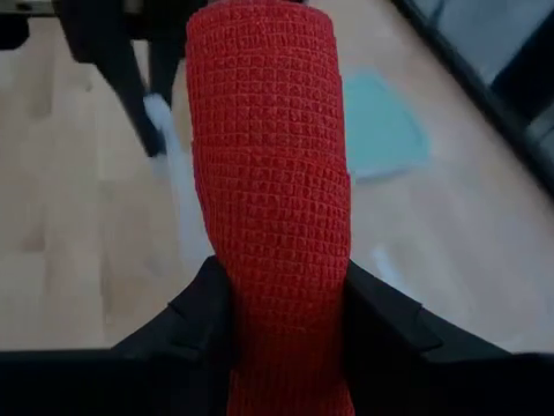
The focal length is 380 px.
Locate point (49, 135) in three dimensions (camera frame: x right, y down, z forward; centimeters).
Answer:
(-23.1, -7.3, 36.1)

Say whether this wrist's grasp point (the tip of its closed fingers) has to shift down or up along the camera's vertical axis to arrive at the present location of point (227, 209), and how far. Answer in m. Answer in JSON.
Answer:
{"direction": "up", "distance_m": 0.019}

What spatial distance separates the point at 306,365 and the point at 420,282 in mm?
289

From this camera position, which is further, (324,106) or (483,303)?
(483,303)

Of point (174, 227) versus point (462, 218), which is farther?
point (462, 218)

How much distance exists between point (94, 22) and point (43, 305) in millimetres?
214

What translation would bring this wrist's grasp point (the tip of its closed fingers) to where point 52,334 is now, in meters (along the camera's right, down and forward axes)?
(-0.166, 0.074, 0.151)

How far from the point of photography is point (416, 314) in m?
0.073

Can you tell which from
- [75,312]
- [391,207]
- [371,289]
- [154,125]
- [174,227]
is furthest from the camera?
[391,207]

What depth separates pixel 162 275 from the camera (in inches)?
11.93

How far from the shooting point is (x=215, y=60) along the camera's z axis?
0.092 meters

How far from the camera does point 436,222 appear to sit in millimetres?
392

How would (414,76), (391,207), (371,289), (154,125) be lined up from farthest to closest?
1. (414,76)
2. (391,207)
3. (154,125)
4. (371,289)

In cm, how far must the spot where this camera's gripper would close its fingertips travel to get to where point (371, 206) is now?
29.3

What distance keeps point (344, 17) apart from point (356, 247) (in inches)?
16.19

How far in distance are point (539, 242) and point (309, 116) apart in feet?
1.345

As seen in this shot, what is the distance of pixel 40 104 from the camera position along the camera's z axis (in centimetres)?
38.1

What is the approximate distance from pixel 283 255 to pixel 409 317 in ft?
0.094

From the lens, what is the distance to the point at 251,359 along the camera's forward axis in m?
0.088

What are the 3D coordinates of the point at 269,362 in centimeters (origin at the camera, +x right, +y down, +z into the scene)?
(-0.2, 3.6, 8.7)

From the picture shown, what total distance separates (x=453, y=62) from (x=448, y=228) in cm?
28.4

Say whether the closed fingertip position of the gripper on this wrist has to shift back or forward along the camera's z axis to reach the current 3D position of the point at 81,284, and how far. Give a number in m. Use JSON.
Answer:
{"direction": "forward", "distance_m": 0.176}

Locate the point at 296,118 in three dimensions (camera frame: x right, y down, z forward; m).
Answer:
(0.004, -0.021, 0.089)

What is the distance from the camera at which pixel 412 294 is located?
34.0cm

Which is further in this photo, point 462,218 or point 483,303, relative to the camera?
point 462,218

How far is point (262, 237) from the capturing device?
0.087 metres

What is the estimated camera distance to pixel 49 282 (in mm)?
281
